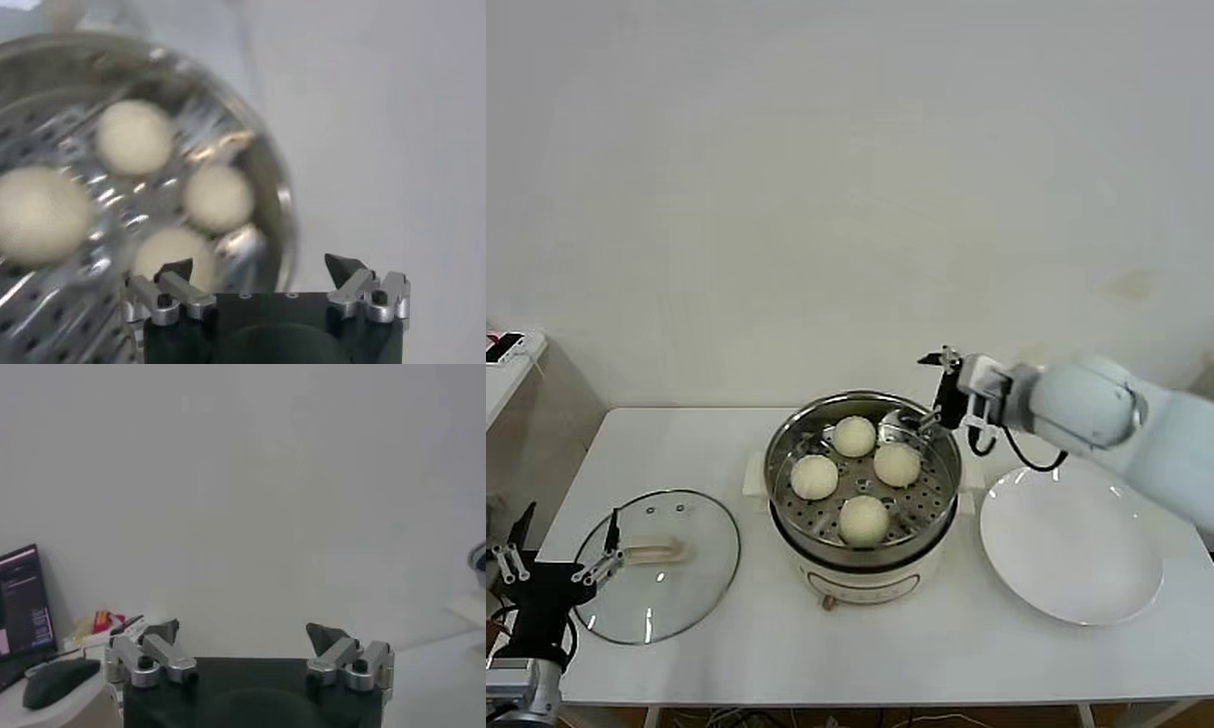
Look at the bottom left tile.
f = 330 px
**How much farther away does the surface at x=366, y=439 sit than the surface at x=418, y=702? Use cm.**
12.0 cm

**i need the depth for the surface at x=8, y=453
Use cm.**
73.3 cm

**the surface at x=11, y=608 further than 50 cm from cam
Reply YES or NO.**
YES

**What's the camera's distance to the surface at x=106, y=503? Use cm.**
71.5 cm

